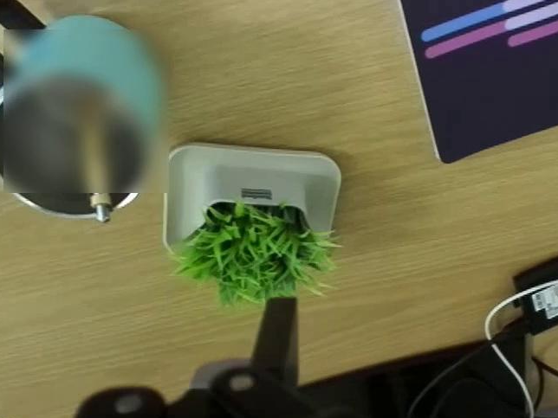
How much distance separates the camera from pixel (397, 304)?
62.7 centimetres
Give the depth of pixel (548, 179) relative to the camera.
54.9 centimetres
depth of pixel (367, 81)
48.5 centimetres
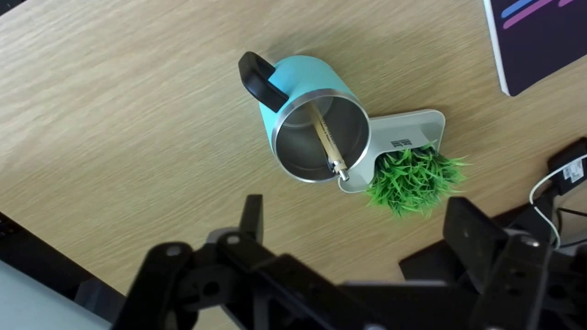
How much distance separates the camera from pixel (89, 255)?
46.4 centimetres
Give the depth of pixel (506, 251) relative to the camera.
10.6 centimetres
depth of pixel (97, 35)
31.0 centimetres
